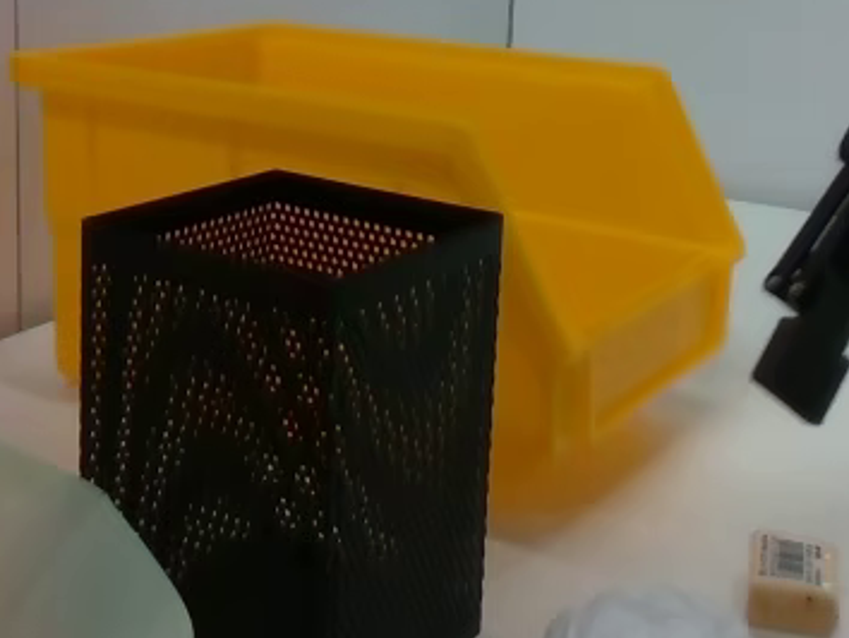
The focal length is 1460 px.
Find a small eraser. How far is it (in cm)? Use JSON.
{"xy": [795, 574], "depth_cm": 38.4}
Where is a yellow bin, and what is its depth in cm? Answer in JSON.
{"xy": [581, 149], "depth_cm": 53.5}
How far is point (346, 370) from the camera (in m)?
0.30
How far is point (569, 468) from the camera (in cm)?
47.6
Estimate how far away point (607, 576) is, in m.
0.40
